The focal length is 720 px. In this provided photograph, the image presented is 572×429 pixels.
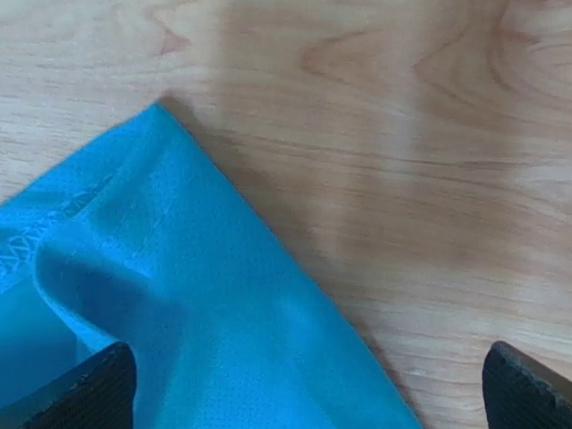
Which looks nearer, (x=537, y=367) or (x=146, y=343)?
(x=537, y=367)

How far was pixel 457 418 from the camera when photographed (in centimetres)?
18.2

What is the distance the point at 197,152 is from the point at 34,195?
38 mm

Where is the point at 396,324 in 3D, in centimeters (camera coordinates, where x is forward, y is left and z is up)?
(17.4, -2.7, -2.7)

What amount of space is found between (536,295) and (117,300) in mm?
100

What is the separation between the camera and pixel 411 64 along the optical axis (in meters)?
0.154

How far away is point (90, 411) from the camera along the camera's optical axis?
0.115m

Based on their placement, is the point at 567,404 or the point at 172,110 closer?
the point at 567,404

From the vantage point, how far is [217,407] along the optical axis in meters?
0.176

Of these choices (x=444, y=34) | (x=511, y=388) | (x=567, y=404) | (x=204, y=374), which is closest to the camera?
(x=567, y=404)

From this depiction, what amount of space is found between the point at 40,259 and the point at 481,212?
0.101 m

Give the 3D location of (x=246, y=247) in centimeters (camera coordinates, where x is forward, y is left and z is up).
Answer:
(16.3, 0.9, -0.8)

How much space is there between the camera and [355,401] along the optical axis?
0.174 metres

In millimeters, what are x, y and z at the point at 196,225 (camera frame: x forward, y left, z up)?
(160, 20, -3)

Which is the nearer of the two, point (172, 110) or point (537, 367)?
point (537, 367)

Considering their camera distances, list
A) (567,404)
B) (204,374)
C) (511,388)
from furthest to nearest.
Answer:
1. (204,374)
2. (511,388)
3. (567,404)

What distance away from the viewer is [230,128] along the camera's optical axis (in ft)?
0.525

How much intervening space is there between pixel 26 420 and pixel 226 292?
7.2 centimetres

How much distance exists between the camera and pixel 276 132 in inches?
6.29

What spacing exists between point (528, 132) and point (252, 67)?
6.2 centimetres

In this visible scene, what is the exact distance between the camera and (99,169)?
160 millimetres

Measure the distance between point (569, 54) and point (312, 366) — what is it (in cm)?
9.1

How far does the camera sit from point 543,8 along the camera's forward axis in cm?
15.0
